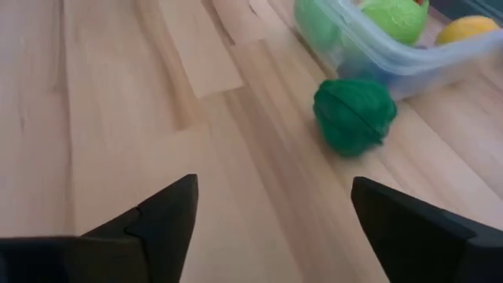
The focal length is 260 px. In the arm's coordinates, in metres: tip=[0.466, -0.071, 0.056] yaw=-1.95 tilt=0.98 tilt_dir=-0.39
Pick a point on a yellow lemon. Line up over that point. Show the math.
Yellow lemon: pixel (470, 26)
Going straight down, the gripper lands at: (265, 227)
Error right in the picture ~ 0.169 m
Error up in the picture ~ 0.149 m
Picture right, in the arm's axes = (cos(yaw), sin(yaw)) = (cos(-1.95), sin(-1.95)) = (-0.370, -0.929)
Picture up, in the arm's axes = (-sin(yaw), cos(yaw)) = (0.929, -0.370)
Move = error right * picture right + error up * picture up = 0.169 * (-0.370, -0.929) + 0.149 * (0.929, -0.370) = (0.076, -0.212) m
Goal = tip + move = (0.466, -0.071) + (0.076, -0.212) = (0.542, -0.283) m
Distance to move = sqrt(0.076**2 + (-0.212)**2) = 0.225 m
Lined up to begin with (within 0.02 m)? 0.225 >= 0.02, so no
